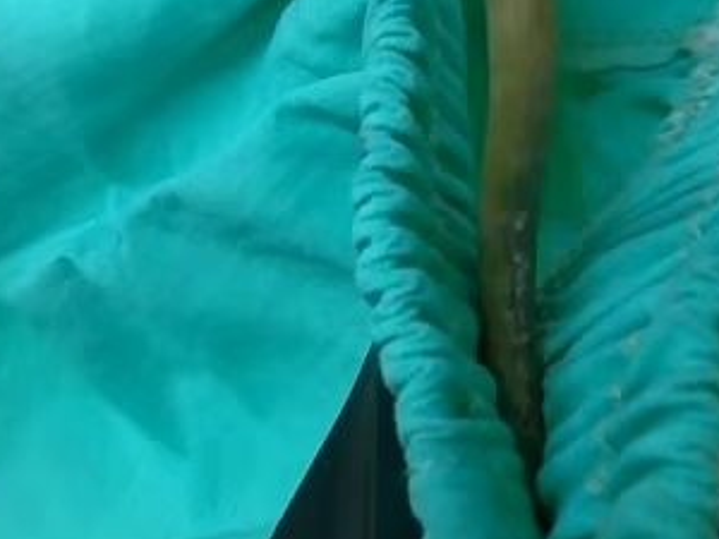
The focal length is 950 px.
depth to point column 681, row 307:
61 mm.
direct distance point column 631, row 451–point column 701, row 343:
8 mm.
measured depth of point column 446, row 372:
63 mm.
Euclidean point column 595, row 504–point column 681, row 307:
14 mm.
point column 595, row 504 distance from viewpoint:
61 mm.
